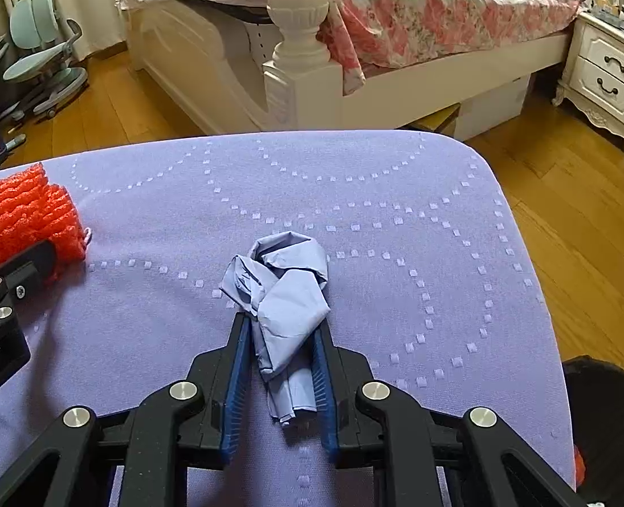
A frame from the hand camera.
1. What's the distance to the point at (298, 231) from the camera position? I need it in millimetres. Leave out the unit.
157
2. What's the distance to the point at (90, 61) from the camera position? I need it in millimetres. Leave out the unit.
1957
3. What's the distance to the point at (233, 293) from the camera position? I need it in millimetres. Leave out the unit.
119
